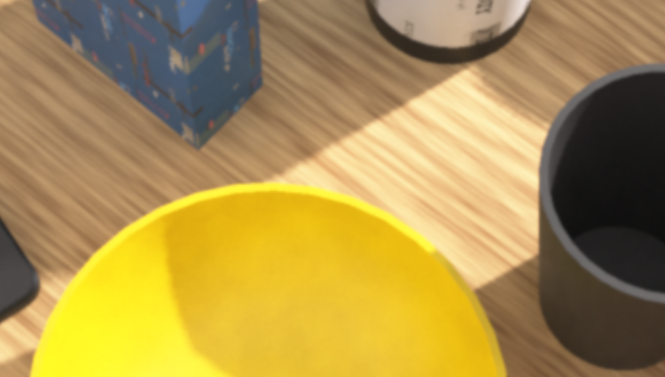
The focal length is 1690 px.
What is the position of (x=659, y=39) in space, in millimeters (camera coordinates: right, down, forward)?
(134, -61, 707)

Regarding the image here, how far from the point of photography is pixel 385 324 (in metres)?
0.638

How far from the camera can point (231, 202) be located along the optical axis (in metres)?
0.625

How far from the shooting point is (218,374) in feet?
2.106

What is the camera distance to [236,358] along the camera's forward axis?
0.645m

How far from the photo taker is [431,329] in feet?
2.056

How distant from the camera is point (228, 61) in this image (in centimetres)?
64.9

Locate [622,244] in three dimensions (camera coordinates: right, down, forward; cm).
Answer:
(11.2, 2.2, 66.6)

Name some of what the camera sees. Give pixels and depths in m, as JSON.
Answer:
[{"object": "cup", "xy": [660, 210], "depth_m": 0.651}]

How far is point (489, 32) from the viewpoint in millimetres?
684

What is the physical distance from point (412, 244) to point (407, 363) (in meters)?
0.048

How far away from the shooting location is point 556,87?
69.8 centimetres
